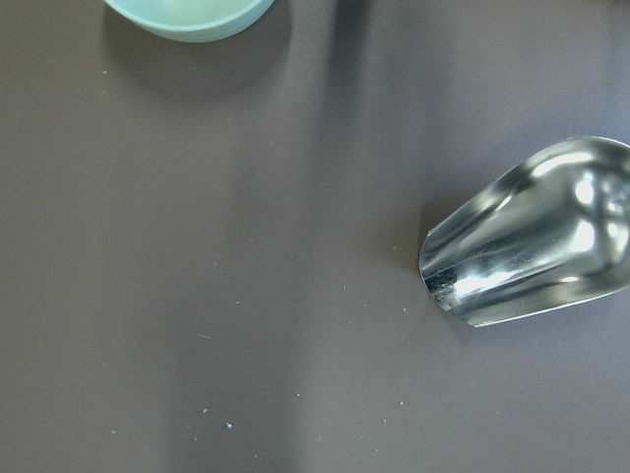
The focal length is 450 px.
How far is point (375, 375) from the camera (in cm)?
30.7
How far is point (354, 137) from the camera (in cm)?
31.4
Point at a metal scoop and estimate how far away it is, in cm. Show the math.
Position in the image: (531, 242)
Edges: (514, 167), (548, 310)
Apparent size = √((548 − 514)² + (310 − 167)²) = 147 px
Real size ≈ 9.5 cm
Distance = focal length × real size / apparent size = 450 × 9.5 / 147 = 29.1 cm
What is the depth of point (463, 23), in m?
0.316
